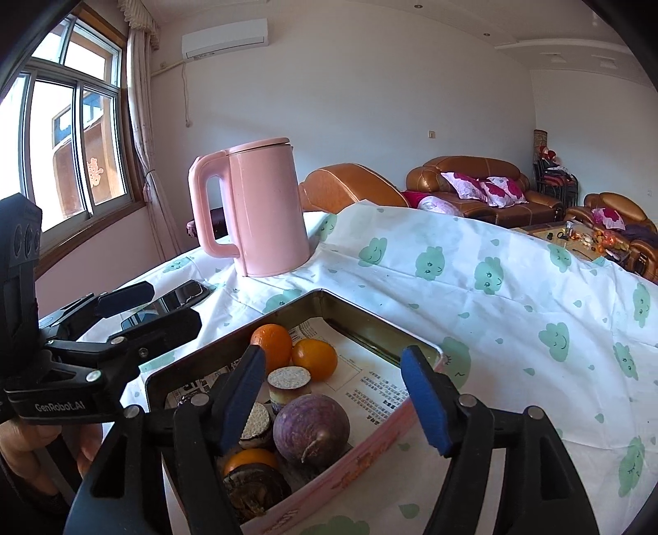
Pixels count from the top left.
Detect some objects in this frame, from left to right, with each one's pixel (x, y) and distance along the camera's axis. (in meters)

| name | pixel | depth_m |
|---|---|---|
| pink electric kettle | [263, 213] | 0.365 |
| orange fruit | [265, 457] | 0.129 |
| orange fruit | [276, 341] | 0.203 |
| purple turnip | [313, 430] | 0.124 |
| orange fruit | [319, 357] | 0.200 |
| brown leather sofa | [330, 189] | 1.396 |
| rectangular metal tray | [387, 340] | 0.219 |
| pink floral pillow | [429, 203] | 1.326 |
| pink floral pillow | [466, 187] | 2.031 |
| pink floral pillow | [497, 197] | 2.074 |
| pink floral pillow | [509, 186] | 2.240 |
| brown leather sofa | [540, 208] | 2.119 |

